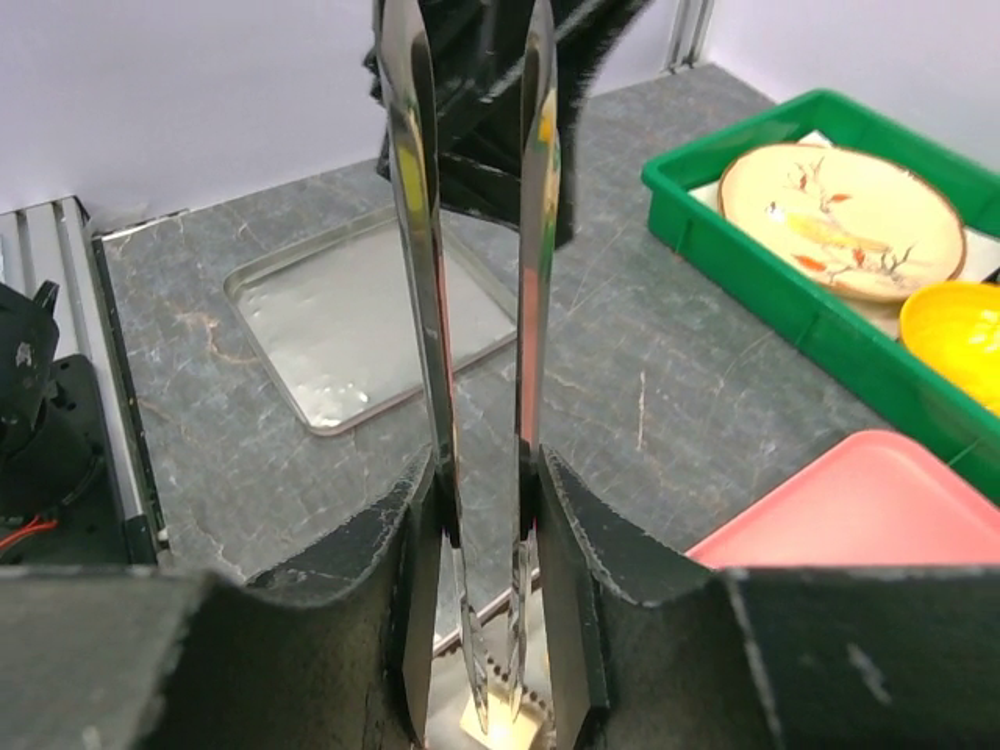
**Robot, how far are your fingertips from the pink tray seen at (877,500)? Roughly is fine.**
34cm

